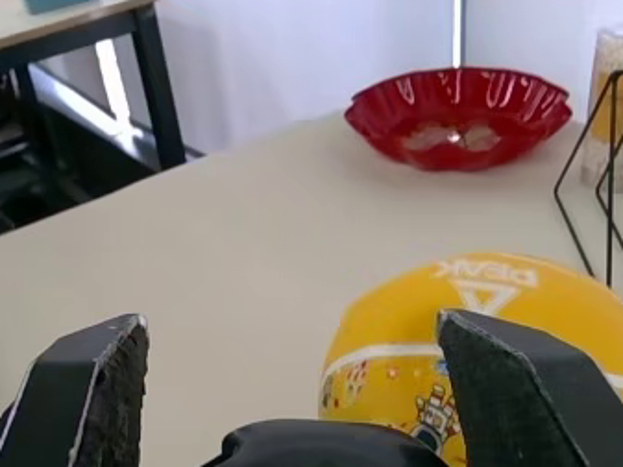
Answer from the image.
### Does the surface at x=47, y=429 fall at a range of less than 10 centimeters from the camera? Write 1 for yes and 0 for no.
1

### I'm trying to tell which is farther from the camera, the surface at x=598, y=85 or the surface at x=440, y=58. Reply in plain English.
My answer is the surface at x=440, y=58.

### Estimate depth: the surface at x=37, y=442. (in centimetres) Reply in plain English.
The surface at x=37, y=442 sits about 6.1 centimeters away.

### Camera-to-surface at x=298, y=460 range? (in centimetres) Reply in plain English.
I'd say 7.9 centimeters.

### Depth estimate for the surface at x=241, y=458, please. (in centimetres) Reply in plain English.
The surface at x=241, y=458 sits about 8.0 centimeters away.

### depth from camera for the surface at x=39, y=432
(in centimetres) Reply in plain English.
6.2 centimeters, roughly.

